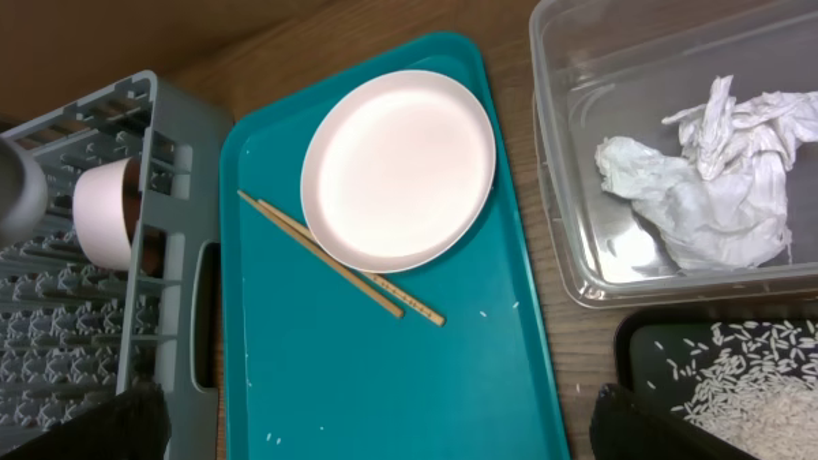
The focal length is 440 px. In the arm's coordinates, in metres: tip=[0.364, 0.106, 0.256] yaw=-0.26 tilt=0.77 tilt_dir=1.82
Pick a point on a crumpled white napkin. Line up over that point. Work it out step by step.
Crumpled white napkin: at (709, 179)
Where the gripper would land: (531, 362)
Error right in the image ≈ 0.116 m
Error up in the image ≈ 0.112 m
Image right, in the arm's axes = (cos(yaw), sin(yaw)) = (cos(-0.26), sin(-0.26)) = (0.966, -0.257)
Image up, in the arm's axes = (-sin(yaw), cos(yaw)) = (0.257, 0.966)
Move = error right * image right + error up * image up = 0.116 * (0.966, -0.257) + 0.112 * (0.257, 0.966) = (0.141, 0.078) m
Target = tip + move = (0.364, 0.106) + (0.141, 0.078) = (0.505, 0.184) m
Distance to move = sqrt(0.141^2 + 0.078^2) = 0.161 m
Lined up before the move (within 0.02 m)? 0.161 >= 0.02, so no
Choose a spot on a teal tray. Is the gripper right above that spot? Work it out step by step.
Teal tray: at (356, 411)
Where the gripper would land: (531, 362)
Error right in the image ≈ -0.147 m
Error up in the image ≈ -0.043 m
Image right, in the arm's axes = (cos(yaw), sin(yaw)) = (cos(-0.26), sin(-0.26)) = (0.966, -0.257)
Image up, in the arm's axes = (-sin(yaw), cos(yaw)) = (0.257, 0.966)
Move = error right * image right + error up * image up = -0.147 * (0.966, -0.257) + (-0.043) * (0.257, 0.966) = (-0.153, -0.004) m
Target = tip + move = (0.364, 0.106) + (-0.153, -0.004) = (0.211, 0.102) m
Distance to move = sqrt((-0.153)^2 + (-0.004)^2) = 0.153 m
Lined up (within 0.02 m)? 0.153 >= 0.02, so no
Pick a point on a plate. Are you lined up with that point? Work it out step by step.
Plate: at (398, 169)
Where the gripper would land: (531, 362)
Error right in the image ≈ -0.105 m
Error up in the image ≈ 0.169 m
Image right, in the arm's axes = (cos(yaw), sin(yaw)) = (cos(-0.26), sin(-0.26)) = (0.966, -0.257)
Image up, in the arm's axes = (-sin(yaw), cos(yaw)) = (0.257, 0.966)
Move = error right * image right + error up * image up = -0.105 * (0.966, -0.257) + 0.169 * (0.257, 0.966) = (-0.058, 0.190) m
Target = tip + move = (0.364, 0.106) + (-0.058, 0.190) = (0.306, 0.296) m
Distance to move = sqrt((-0.058)^2 + 0.190^2) = 0.199 m
Lined up (within 0.02 m)? 0.199 >= 0.02, so no
